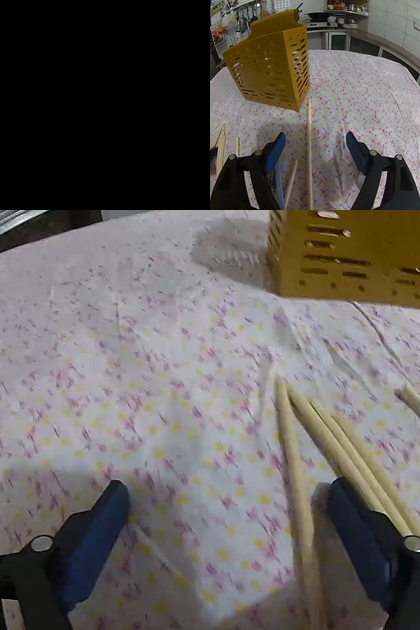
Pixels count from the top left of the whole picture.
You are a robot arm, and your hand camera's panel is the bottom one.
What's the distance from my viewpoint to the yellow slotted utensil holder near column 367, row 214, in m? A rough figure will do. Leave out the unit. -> 0.14
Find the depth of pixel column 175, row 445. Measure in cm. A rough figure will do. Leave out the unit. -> 13
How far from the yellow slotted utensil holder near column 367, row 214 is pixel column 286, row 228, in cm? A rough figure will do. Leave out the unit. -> 6
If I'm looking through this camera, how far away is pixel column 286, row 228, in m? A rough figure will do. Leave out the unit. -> 0.15
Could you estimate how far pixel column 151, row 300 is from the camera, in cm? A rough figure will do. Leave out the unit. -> 19
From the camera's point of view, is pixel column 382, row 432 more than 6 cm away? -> yes
